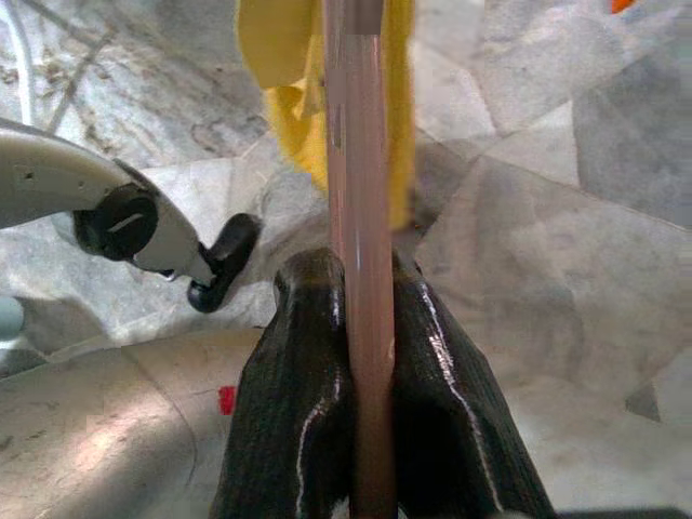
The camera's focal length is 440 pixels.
**Question:** In terms of distance from the camera, does the pink bar seen at x=355, y=129 exceed pixel x=456, y=30?
**Answer:** No.

**Question:** Pixel x=575, y=261 vs pixel x=221, y=363: is the first one nearer the camera?
**Answer:** No.

**Question:** How far does the camera sit from pixel x=490, y=226 (inches)?
**Answer:** 30.5 inches.

**Question:** Compute the norm of the vector from pixel x=575, y=261 to the pink bar seen at x=355, y=129. [inches]
**Answer:** 31.2 inches.

**Question:** the depth at pixel x=528, y=306 (inches)?
**Answer:** 29.3 inches.

**Question:** Quick one: depth of pixel x=521, y=55 (inches)?
**Answer:** 32.7 inches.

**Question:** distance from camera to pixel x=496, y=123 (inches)?
**Answer:** 31.9 inches.

**Question:** Please give distance of pixel x=528, y=306 from pixel x=496, y=123. [inches]
**Answer:** 13.4 inches.

